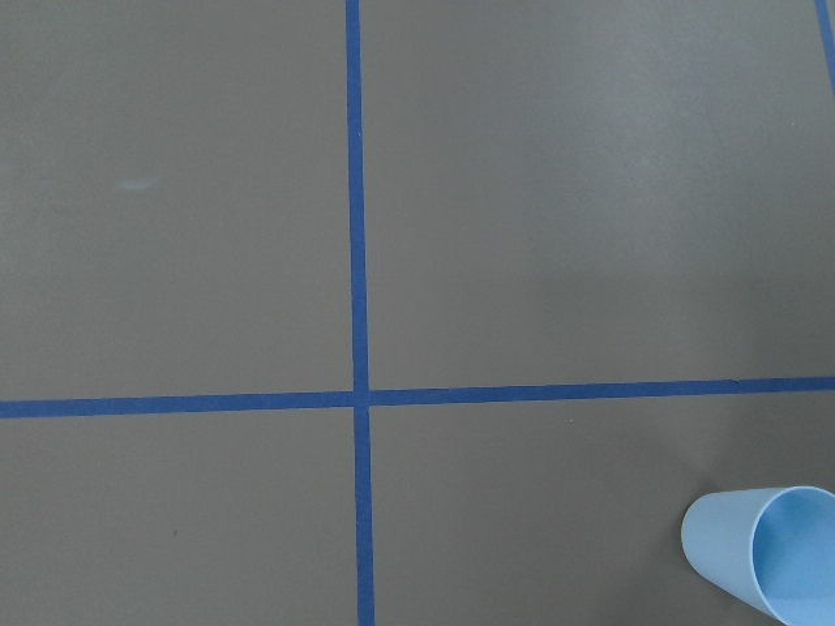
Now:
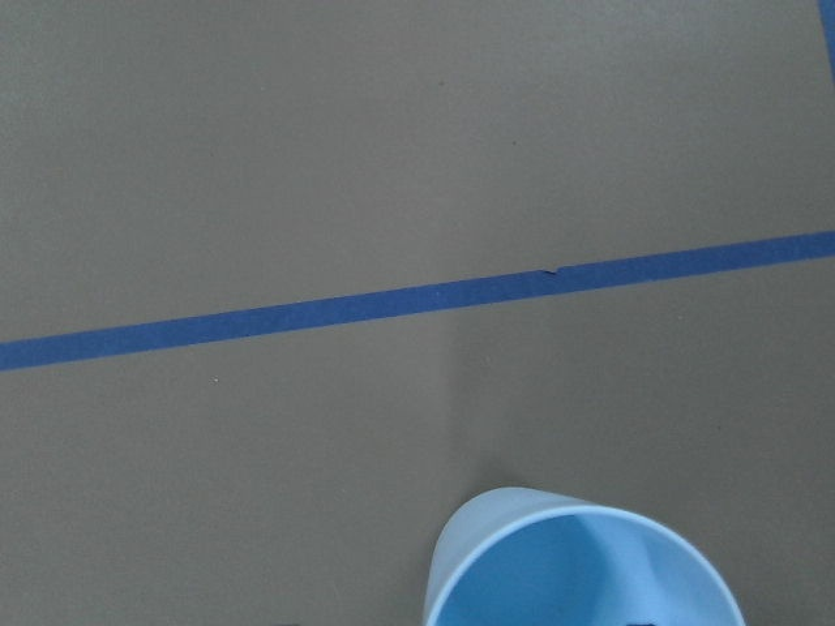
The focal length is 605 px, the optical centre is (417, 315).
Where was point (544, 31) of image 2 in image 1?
[733, 254]
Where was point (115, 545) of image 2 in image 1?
[512, 505]
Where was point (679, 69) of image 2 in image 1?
[797, 281]
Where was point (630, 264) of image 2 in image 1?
[773, 381]
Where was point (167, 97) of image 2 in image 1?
[545, 266]
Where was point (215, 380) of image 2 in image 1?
[566, 420]
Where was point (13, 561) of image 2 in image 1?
[459, 509]
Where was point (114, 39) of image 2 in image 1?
[519, 231]
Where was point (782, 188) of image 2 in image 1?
out of view
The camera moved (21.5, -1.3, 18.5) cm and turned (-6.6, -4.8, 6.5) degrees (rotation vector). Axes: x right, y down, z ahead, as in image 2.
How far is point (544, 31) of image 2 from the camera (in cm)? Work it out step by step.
Same point in image 1: (733, 254)
Lens distortion: small
Without the rotation = (733, 254) rotated by (6.6, 4.8, -6.5) degrees = (795, 136)
Parallax in x = 795 - 544 = 251 px
Pixels from centre = 795 - 417 = 378 px
Depth = (focal length × move right - pixels from centre × move ahead) / parallax = (605 × 21.5 - 378 × 18.5) / 251 = (13007.5 - 6993) / 251 = 6014.5 / 251 = 24.0 cm
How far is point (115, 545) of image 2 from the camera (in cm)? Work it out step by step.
Same point in image 1: (512, 505)
Lens distortion: small
Without the rotation = (512, 505) rotated by (6.6, 4.8, -6.5) degrees = (578, 419)
Parallax in x = 578 - 115 = 463 px
Pixels from centre = 578 - 417 = 161 px
Depth = (focal length × move right - pixels from centre × move ahead) / parallax = (605 × 21.5 - 161 × 18.5) / 463 = (13007.5 - 2978.5) / 463 = 10029 / 463 = 21.7 cm
